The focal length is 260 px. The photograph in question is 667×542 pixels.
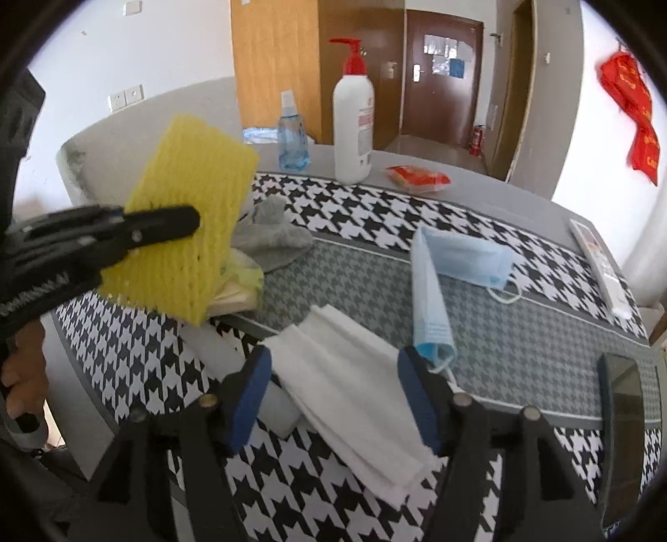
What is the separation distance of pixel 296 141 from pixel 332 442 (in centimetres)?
37.3

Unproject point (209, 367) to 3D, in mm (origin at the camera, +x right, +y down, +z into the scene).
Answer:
(-83, 55, 149)

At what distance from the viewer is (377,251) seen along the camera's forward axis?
0.225 metres

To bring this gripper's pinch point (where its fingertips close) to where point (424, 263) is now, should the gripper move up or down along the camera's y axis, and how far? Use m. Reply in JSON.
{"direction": "up", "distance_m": 0.050}

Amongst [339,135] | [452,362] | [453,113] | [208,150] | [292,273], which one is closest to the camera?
[208,150]

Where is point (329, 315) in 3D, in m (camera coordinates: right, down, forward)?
(-0.003, 0.020, 0.165)

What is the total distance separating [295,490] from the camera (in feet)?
0.329

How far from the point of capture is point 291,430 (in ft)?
0.393

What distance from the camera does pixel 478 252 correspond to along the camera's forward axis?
0.182m

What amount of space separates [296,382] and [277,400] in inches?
0.60

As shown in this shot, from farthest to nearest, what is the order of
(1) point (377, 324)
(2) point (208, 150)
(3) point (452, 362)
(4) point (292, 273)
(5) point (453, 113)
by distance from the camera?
(5) point (453, 113) > (4) point (292, 273) > (1) point (377, 324) > (3) point (452, 362) > (2) point (208, 150)

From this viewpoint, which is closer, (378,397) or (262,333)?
(378,397)

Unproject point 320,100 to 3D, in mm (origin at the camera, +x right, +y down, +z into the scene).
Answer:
(-70, -985, 1119)

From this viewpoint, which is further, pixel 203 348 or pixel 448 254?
pixel 448 254

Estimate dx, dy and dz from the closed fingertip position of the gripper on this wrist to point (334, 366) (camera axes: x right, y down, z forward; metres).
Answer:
(-0.001, 0.011, 0.013)

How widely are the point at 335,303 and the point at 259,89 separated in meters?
1.581

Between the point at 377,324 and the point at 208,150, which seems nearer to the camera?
the point at 208,150

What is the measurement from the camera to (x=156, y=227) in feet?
0.326

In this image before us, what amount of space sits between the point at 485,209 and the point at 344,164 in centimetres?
19.4

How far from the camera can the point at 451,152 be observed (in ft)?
8.934

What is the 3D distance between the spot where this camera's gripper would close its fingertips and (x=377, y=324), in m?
0.053

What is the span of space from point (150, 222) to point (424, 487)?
0.194 meters

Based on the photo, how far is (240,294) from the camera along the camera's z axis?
0.156m

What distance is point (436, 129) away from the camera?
2.893 metres

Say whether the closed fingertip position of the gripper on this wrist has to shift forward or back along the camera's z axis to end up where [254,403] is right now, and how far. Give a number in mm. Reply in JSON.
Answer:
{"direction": "back", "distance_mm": 47}

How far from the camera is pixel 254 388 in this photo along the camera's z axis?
8.5 centimetres

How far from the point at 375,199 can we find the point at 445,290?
0.152 meters
